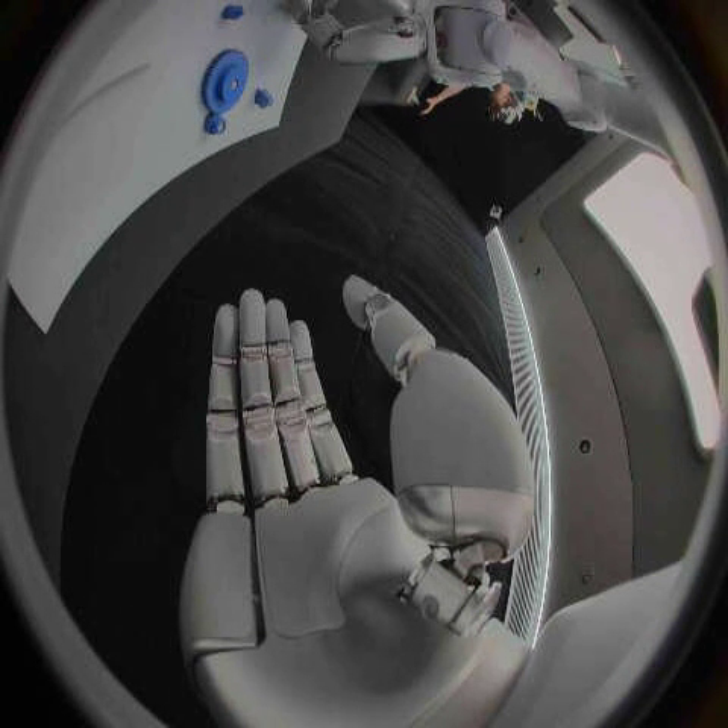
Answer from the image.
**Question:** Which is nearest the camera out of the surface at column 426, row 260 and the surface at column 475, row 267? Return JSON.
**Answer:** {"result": "surface at column 426, row 260"}

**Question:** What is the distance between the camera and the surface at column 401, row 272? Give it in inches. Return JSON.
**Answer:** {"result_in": 39}

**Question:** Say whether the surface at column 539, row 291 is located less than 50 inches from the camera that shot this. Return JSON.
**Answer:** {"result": false}

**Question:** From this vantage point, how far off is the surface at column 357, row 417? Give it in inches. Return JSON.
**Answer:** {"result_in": 25}

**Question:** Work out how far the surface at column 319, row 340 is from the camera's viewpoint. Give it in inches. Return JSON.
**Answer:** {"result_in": 25}

